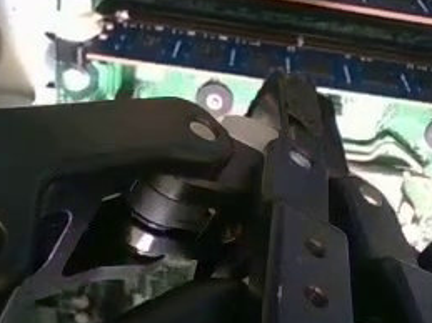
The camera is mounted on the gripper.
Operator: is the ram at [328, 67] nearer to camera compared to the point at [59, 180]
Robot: nope
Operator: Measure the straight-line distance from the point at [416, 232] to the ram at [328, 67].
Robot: 8.2 cm
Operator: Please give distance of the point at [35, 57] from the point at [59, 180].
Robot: It's about 14.1 cm.
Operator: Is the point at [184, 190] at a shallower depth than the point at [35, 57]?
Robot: yep
